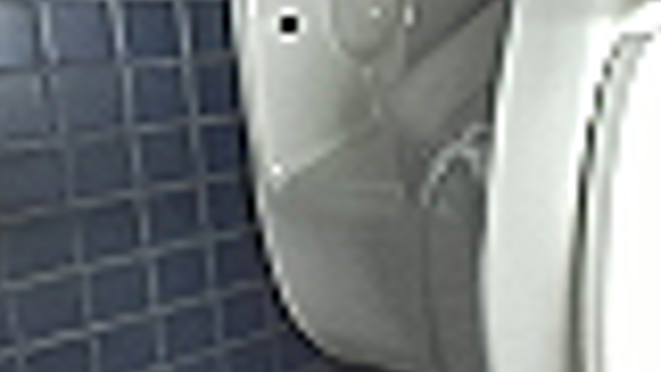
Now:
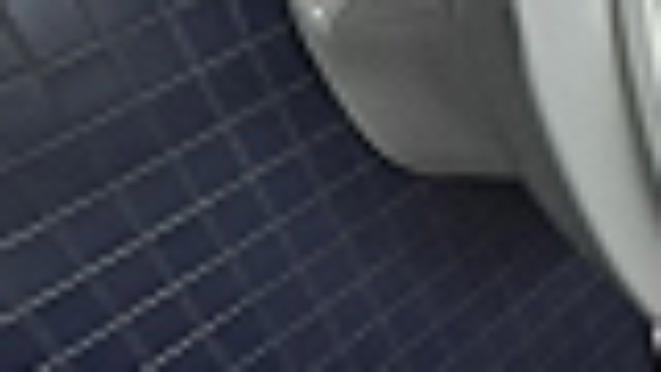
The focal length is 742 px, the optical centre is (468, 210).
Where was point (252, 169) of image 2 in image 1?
[158, 305]
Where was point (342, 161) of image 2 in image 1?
[253, 319]
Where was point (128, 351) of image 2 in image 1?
out of view
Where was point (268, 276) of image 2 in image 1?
out of view
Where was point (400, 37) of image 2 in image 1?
[352, 213]
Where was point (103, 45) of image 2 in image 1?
[55, 144]
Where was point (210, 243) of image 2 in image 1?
out of view
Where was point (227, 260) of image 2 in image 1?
out of view
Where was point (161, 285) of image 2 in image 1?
out of view
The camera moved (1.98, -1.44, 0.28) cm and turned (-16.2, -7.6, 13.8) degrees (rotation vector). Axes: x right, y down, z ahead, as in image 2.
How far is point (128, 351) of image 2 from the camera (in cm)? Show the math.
Match in image 1: out of view, so can't triangulate
Depth by eye ≈ 60.2 cm
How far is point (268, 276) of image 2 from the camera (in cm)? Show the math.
Match in image 1: out of view, so can't triangulate
Depth by eye ≈ 66.7 cm
